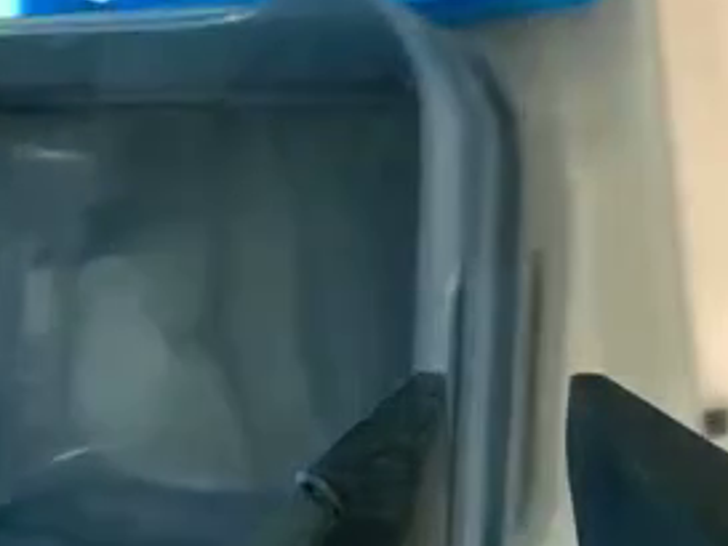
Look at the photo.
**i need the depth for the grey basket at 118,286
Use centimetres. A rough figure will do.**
29 centimetres

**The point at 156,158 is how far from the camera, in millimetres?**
279 millimetres

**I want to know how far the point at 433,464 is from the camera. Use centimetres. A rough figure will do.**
8 centimetres

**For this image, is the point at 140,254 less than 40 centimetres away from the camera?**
yes

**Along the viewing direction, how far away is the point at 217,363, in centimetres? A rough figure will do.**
28 centimetres

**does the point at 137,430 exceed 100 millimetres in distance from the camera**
yes

